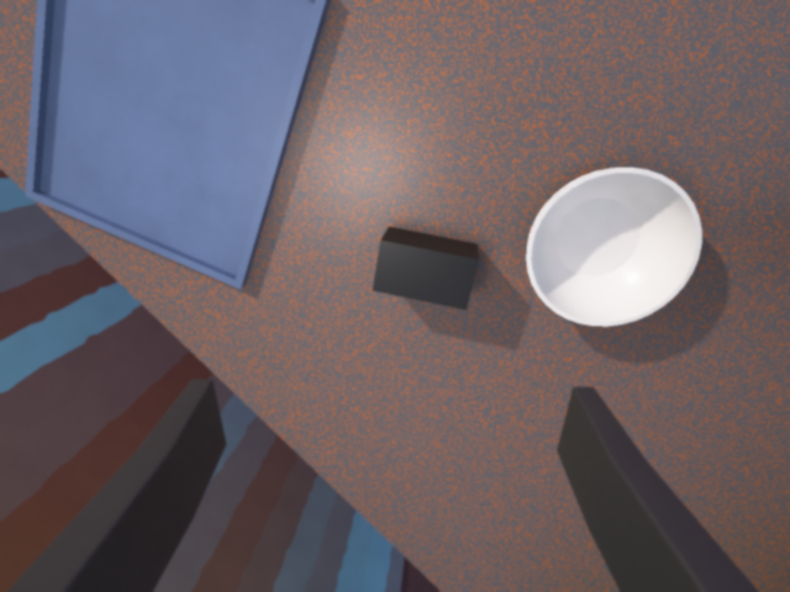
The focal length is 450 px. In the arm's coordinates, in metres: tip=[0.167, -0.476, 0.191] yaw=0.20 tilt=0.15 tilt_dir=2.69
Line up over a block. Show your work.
Block: at (426, 268)
Where the gripper would land: (437, 206)
Error right in the picture ≈ -0.004 m
Error up in the picture ≈ -0.037 m
Picture right, in the arm's axes = (cos(yaw), sin(yaw)) = (cos(0.20), sin(0.20)) = (0.980, 0.199)
Picture up, in the arm's axes = (-sin(yaw), cos(yaw)) = (-0.199, 0.980)
Move = error right × picture right + error up × picture up = -0.004 × (0.980, 0.199) + (-0.037) × (-0.199, 0.980) = (0.003, -0.037) m
Target = tip + move = (0.167, -0.476) + (0.003, -0.037) = (0.170, -0.513) m
Distance to move = √(0.003² + (-0.037)²) = 0.037 m
Lined up before the move (within 0.02 m)? 0.037 ≥ 0.02, so no
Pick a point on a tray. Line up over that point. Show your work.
Tray: at (169, 119)
Where the gripper would land: (437, 206)
Error right in the picture ≈ -0.208 m
Error up in the picture ≈ 0.060 m
Picture right, in the arm's axes = (cos(yaw), sin(yaw)) = (cos(0.20), sin(0.20)) = (0.980, 0.199)
Picture up, in the arm's axes = (-sin(yaw), cos(yaw)) = (-0.199, 0.980)
Move = error right × picture right + error up × picture up = -0.208 × (0.980, 0.199) + 0.060 × (-0.199, 0.980) = (-0.216, 0.017) m
Target = tip + move = (0.167, -0.476) + (-0.216, 0.017) = (-0.049, -0.459) m
Distance to move = √((-0.216)² + 0.017²) = 0.217 m
Lined up before the move (within 0.02 m)? 0.217 ≥ 0.02, so no
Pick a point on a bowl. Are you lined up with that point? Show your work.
Bowl: at (614, 246)
Where the gripper would land: (437, 206)
Error right in the picture ≈ 0.134 m
Error up in the picture ≈ -0.024 m
Picture right, in the arm's axes = (cos(yaw), sin(yaw)) = (cos(0.20), sin(0.20)) = (0.980, 0.199)
Picture up, in the arm's axes = (-sin(yaw), cos(yaw)) = (-0.199, 0.980)
Move = error right × picture right + error up × picture up = 0.134 × (0.980, 0.199) + (-0.024) × (-0.199, 0.980) = (0.136, 0.003) m
Target = tip + move = (0.167, -0.476) + (0.136, 0.003) = (0.303, -0.473) m
Distance to move = √(0.136² + 0.003²) = 0.136 m
Lined up (within 0.02 m)? 0.136 ≥ 0.02, so no
